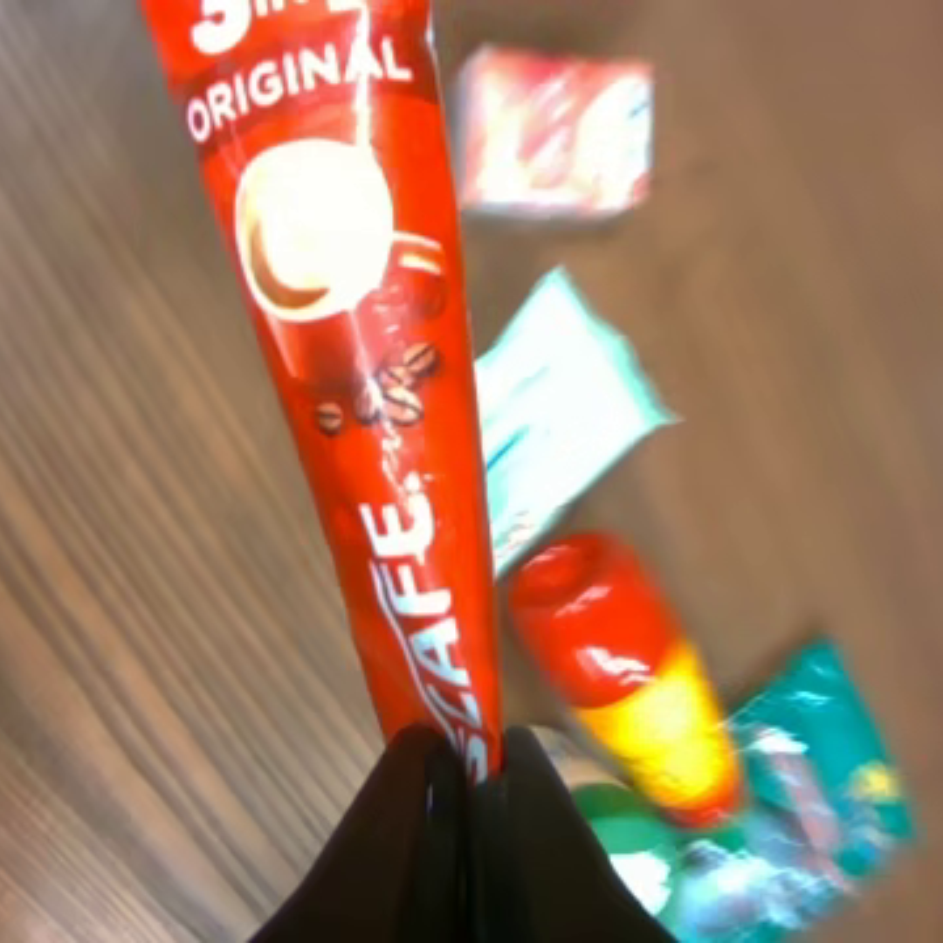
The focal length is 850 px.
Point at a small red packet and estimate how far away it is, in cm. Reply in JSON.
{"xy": [551, 129], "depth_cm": 32.5}
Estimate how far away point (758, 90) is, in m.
0.388
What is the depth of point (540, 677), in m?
0.380
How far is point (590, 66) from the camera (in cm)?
32.8
